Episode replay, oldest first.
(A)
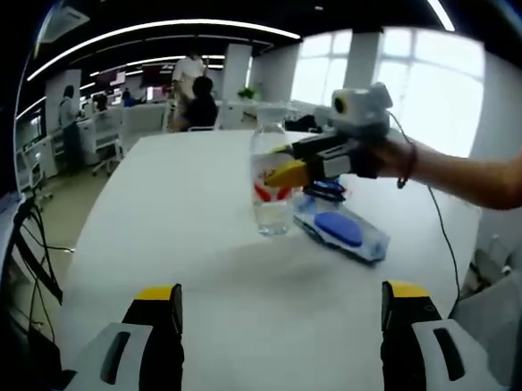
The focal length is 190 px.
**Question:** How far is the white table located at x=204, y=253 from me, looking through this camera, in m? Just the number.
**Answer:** 0.281

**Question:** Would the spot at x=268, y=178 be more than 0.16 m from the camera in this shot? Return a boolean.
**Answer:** True

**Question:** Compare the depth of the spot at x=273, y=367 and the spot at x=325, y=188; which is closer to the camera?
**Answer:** spot at x=273, y=367

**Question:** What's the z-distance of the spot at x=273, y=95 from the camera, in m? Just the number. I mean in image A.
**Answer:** 4.962

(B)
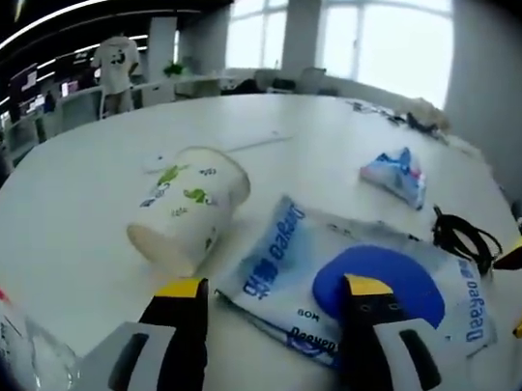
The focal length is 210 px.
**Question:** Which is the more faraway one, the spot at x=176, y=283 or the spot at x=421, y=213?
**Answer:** spot at x=421, y=213

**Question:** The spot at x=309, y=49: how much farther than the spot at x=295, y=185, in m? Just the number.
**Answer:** 2.023

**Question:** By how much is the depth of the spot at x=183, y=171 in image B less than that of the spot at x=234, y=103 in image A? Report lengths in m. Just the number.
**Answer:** 2.905

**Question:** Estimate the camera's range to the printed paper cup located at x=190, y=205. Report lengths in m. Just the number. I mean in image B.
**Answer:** 0.117

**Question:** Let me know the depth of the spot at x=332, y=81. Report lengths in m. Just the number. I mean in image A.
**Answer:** 3.006

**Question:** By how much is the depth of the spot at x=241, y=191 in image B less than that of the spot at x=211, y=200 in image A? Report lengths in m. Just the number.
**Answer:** 0.257

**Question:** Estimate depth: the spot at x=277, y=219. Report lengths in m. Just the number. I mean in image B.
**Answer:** 0.153

